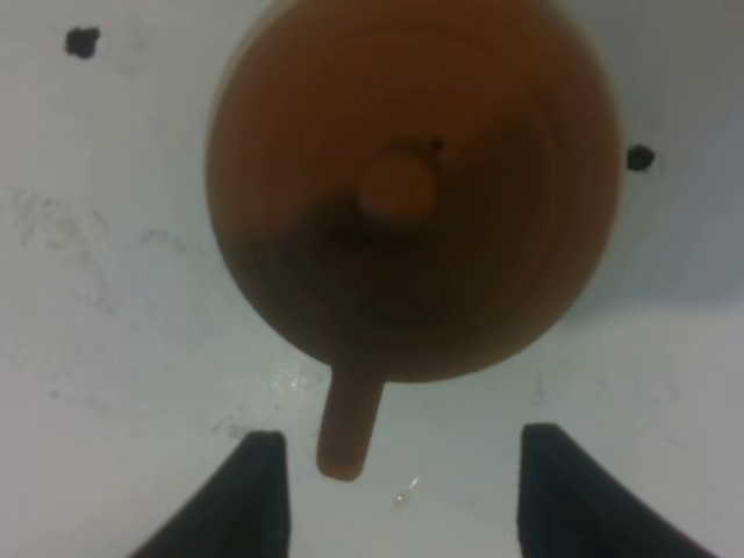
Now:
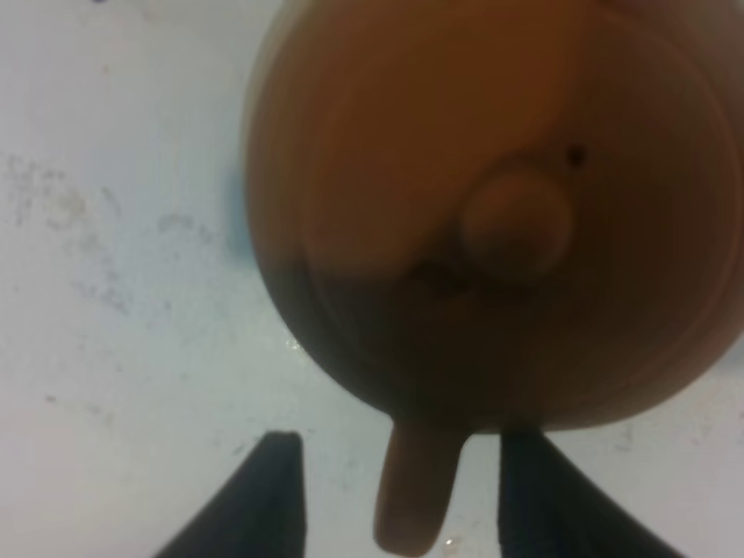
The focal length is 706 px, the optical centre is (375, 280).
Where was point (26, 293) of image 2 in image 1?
[30, 304]
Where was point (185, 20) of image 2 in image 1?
[158, 71]
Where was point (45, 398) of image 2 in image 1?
[49, 395]
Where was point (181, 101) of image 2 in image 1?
[157, 136]
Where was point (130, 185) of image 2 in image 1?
[117, 208]
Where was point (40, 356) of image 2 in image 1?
[43, 358]
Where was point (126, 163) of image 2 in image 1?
[113, 189]
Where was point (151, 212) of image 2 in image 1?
[135, 229]
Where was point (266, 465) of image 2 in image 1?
on the gripper
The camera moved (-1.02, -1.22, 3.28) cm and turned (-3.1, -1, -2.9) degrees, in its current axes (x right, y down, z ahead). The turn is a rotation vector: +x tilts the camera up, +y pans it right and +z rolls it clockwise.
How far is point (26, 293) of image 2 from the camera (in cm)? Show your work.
Same point in image 1: (30, 304)
Lens distortion: small
With the camera's turn undone = (30, 304) rotated by (3.1, 1, 2.9) degrees = (45, 249)
Shift in y = 249 − 293 = -44 px
Pixels from centre = 249 − 280 = -31 px
Depth = (focal length × move down − pixels from centre × move ahead) / shift = (706 × (-1.22) − (-31) × 3.28) / (-44) = (-861.32 − (-101.68)) / (-44) = -759.64 / (-44) = 17.3 cm
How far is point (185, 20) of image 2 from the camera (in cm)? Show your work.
Same point in image 1: (158, 71)
Lens distortion: small
With the camera's turn undone = (158, 71) rotated by (3.1, 1, 2.9) degrees = (180, 19)
Shift in x = 180 − 185 = -5 px, too small to triangulate
Depth ≈ 15.6 cm
